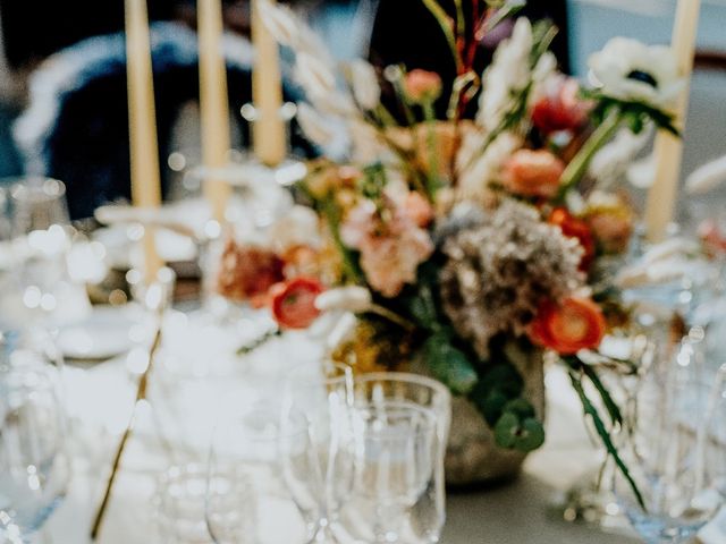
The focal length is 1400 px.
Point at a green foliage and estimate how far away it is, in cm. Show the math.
Pixel: (597, 418)
Edges: (574, 357), (643, 509)
Span in the image = √((643 − 574)² + (509 − 357)²) = 167 px
Physical span ≈ 17.0 cm
Distance from the camera = focal length × physical span / span in the image = 1400 × 17.0 / 167 = 142.5 cm
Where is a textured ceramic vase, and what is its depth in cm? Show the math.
Pixel: (480, 439)
Edges: (454, 489), (542, 355)
Span in the image = √((542 − 454)² + (489 − 355)²) = 160 px
Physical span ≈ 17.6 cm
Distance from the camera = focal length × physical span / span in the image = 1400 × 17.6 / 160 = 154.0 cm
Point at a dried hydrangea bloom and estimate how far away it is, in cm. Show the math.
Pixel: (505, 272)
Edges: (450, 319), (557, 228)
Span in the image = √((557 − 450)² + (319 − 228)²) = 140 px
Physical span ≈ 14.5 cm
Distance from the camera = focal length × physical span / span in the image = 1400 × 14.5 / 140 = 145.0 cm
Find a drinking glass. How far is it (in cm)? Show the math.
Pixel: (36, 205)
Edges: (10, 220), (65, 189)
Span in the image = √((65 − 10)² + (220 − 189)²) = 63 px
Physical span ≈ 9.6 cm
Distance from the camera = focal length × physical span / span in the image = 1400 × 9.6 / 63 = 213.3 cm
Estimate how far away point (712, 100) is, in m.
2.632
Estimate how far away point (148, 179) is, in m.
2.781
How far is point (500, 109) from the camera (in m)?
1.549
